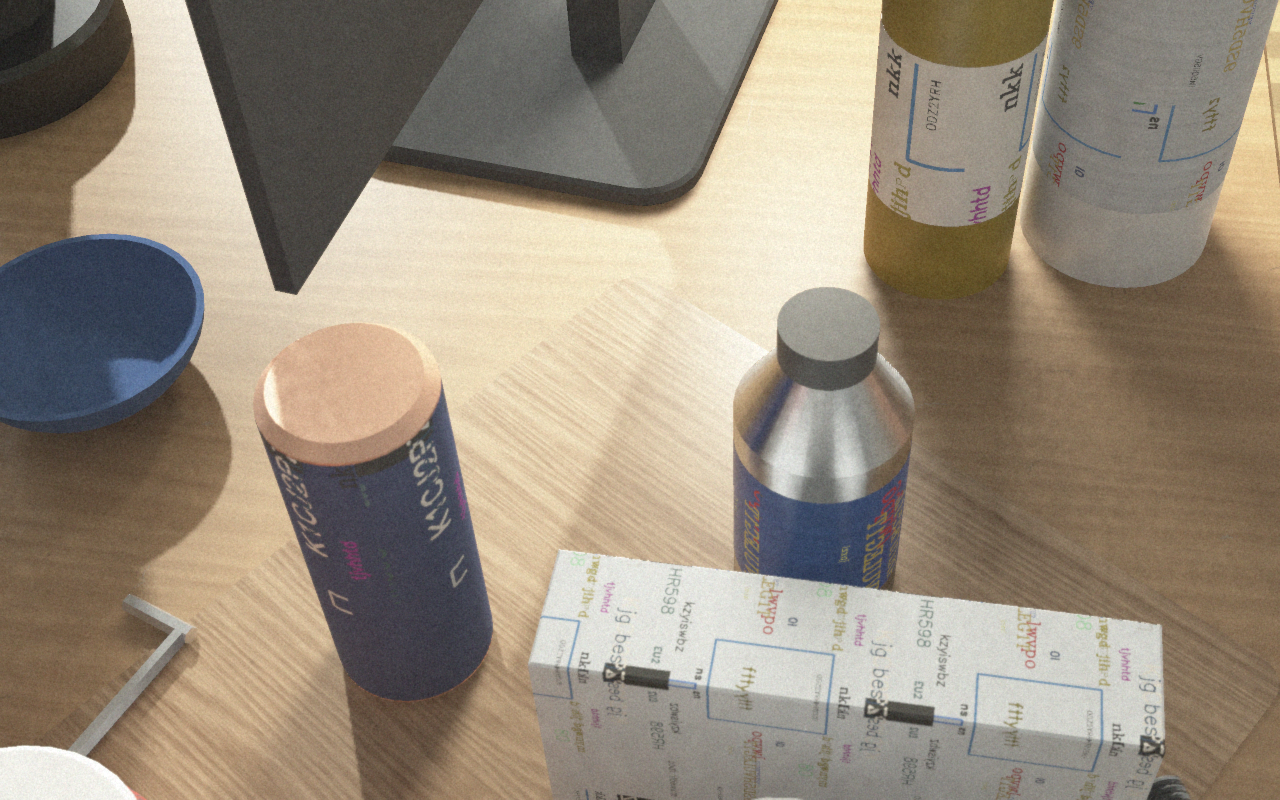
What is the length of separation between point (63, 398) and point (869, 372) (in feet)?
1.090

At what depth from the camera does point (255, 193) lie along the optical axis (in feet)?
1.631

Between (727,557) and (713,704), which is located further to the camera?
(727,557)

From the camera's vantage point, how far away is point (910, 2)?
1.810 ft

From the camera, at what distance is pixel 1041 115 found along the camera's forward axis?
0.625m

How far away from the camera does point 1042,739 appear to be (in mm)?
417

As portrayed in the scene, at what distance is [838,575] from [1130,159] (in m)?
0.204

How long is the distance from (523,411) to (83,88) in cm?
29.2

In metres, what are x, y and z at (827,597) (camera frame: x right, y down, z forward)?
(0.052, 0.055, 0.446)

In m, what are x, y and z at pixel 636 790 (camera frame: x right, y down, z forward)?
(-0.001, 0.117, 0.482)

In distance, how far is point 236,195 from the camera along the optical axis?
0.708m

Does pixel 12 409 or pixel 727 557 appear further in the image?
pixel 12 409

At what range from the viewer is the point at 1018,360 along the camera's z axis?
24.49 inches

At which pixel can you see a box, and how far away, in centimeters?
(832, 691), 42.7 centimeters

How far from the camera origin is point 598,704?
44.6 cm

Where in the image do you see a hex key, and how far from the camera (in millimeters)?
(143, 675), 540 millimeters

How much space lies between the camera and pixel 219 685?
1.779ft

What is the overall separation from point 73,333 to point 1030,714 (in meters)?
0.419

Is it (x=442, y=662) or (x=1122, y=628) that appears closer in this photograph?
(x=1122, y=628)
